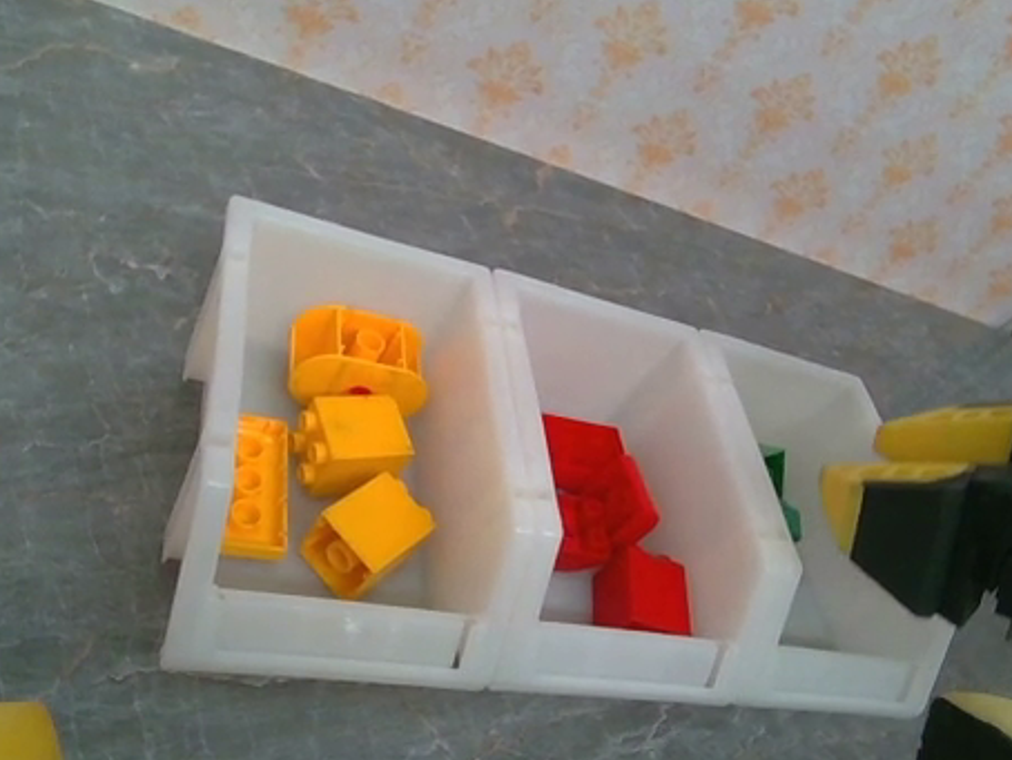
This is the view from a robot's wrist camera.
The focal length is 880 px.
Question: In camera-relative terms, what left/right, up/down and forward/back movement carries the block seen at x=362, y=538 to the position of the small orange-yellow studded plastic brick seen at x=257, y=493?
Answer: left by 4.3 centimetres, then up by 1.6 centimetres, then forward by 1.0 centimetres

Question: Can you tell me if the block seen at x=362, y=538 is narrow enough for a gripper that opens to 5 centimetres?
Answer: yes

